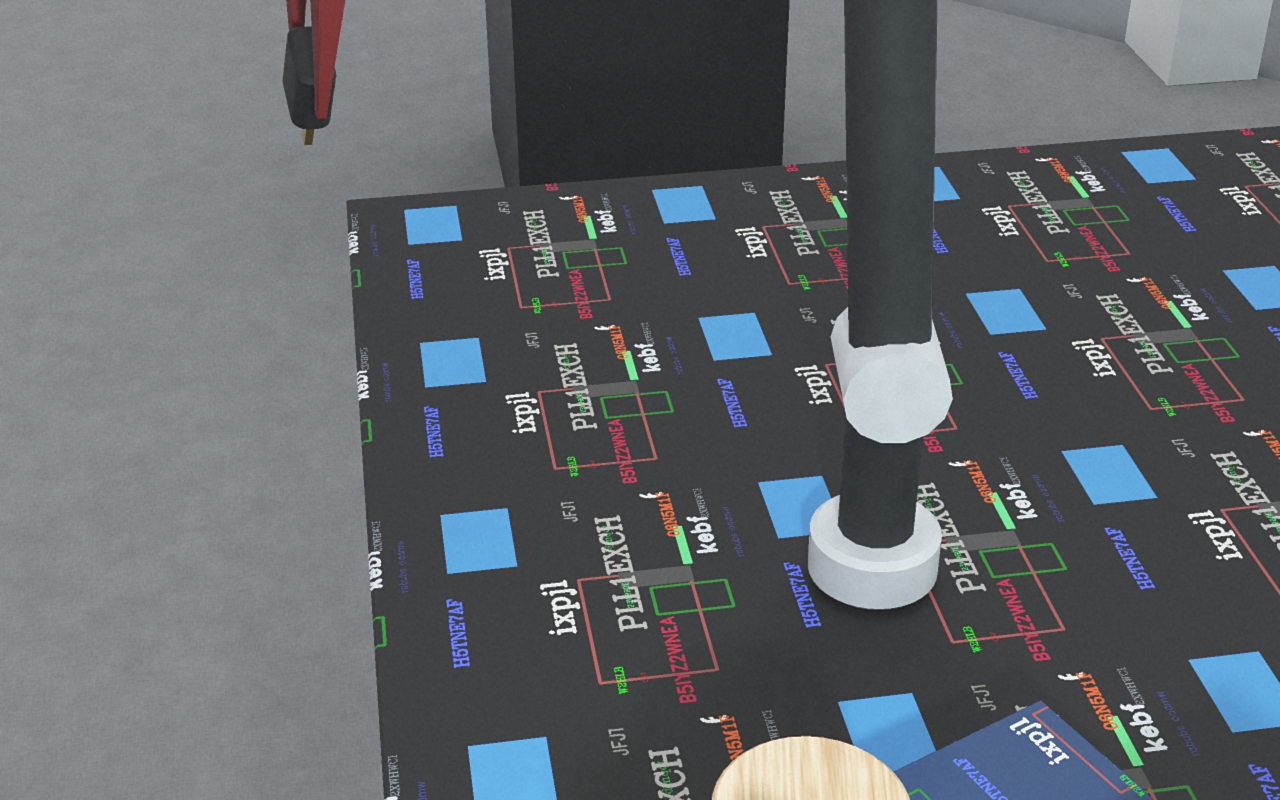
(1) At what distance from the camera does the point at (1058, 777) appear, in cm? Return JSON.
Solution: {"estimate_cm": 83.4}
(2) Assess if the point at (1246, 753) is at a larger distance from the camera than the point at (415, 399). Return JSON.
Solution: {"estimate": false}
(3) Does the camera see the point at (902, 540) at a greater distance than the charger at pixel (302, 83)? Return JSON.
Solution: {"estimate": true}
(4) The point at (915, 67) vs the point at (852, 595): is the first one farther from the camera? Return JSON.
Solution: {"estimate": false}
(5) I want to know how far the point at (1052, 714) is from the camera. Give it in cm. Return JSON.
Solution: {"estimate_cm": 86.8}
